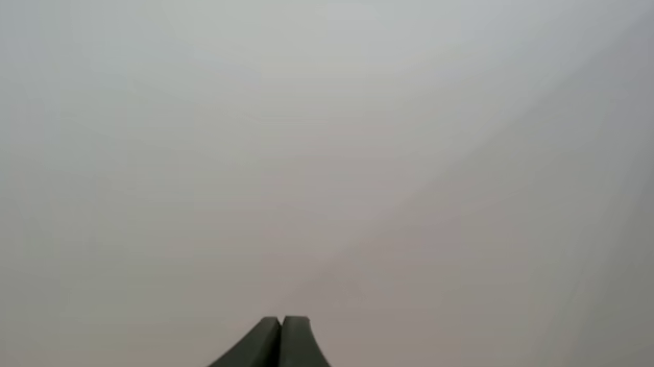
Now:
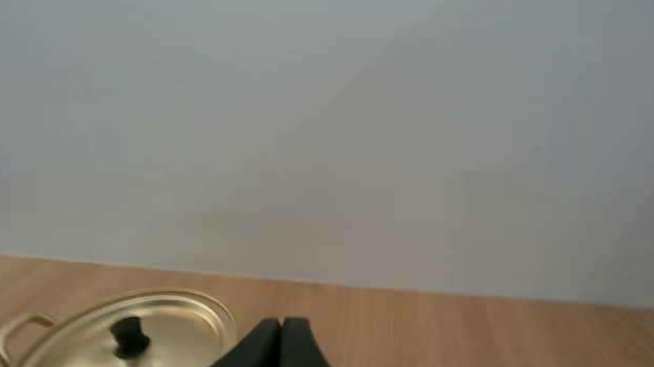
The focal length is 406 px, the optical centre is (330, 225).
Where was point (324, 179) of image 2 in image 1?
hidden
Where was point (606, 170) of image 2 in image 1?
[521, 337]
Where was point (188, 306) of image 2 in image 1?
out of view
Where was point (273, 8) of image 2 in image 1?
[233, 222]
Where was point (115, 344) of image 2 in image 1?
out of view
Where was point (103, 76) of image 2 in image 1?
[66, 277]
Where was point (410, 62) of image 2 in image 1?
[352, 260]
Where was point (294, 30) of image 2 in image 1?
[251, 238]
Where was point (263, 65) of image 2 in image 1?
[223, 265]
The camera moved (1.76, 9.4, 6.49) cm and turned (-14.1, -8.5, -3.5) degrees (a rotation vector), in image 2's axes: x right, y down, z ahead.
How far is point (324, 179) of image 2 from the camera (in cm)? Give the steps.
Same point in image 1: hidden, so can't triangulate
Depth by eye ≈ 48.1 cm
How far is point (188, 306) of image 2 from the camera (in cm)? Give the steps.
Same point in image 1: out of view, so can't triangulate
Depth by eye ≈ 38.1 cm
